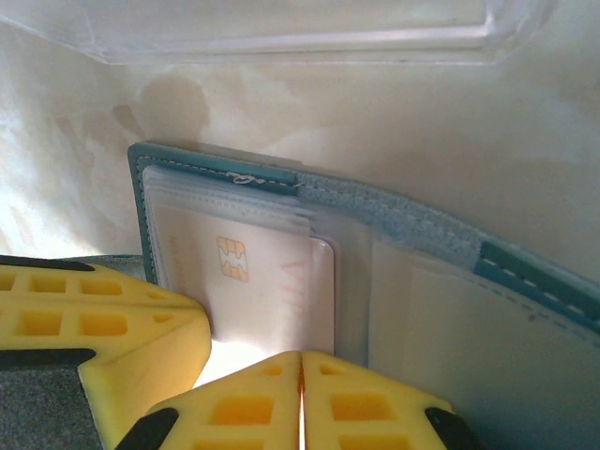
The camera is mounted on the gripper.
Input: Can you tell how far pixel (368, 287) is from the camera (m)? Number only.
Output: 0.077
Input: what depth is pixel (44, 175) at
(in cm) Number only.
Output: 15.1
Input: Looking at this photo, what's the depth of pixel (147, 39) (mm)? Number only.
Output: 92
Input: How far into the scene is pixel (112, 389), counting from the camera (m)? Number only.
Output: 0.070
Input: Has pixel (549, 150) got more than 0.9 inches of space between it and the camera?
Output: yes
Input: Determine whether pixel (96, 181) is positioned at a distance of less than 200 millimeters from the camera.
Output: yes
